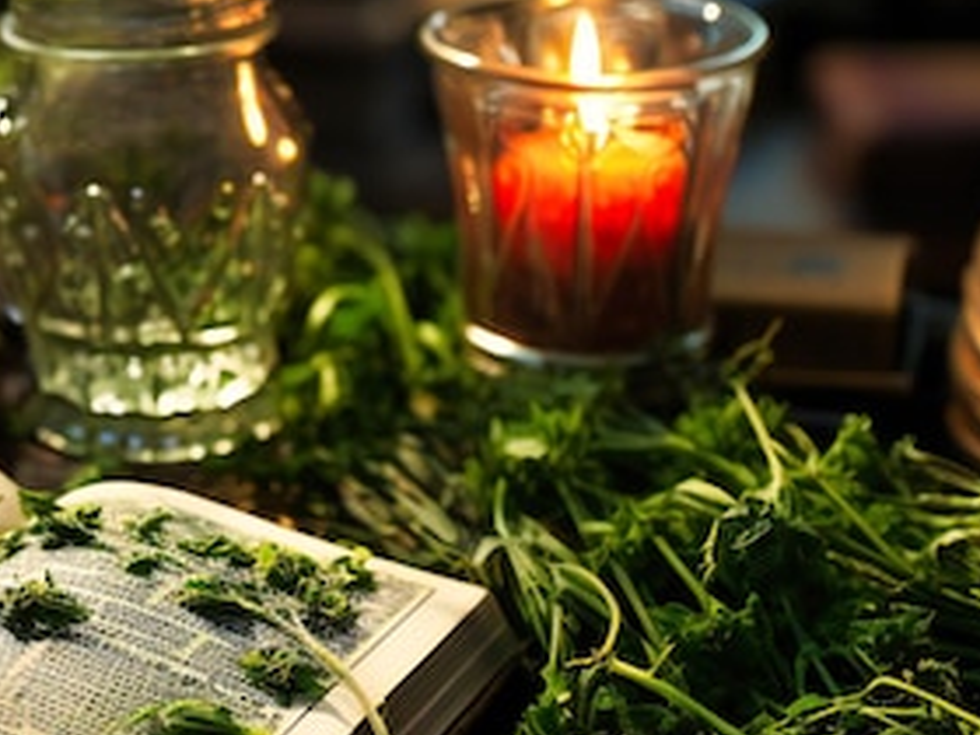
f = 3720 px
Looking at the lit candle, how wide is it? Report lengths in meters. Leave out the unit.
0.047
How far from the camera would you say the glass votive holder is? Report lengths in meters. Leave out the unit.
0.931
Tell me how long the lit candle is, end to end. Report lengths in meters. Leave out the unit.
0.081
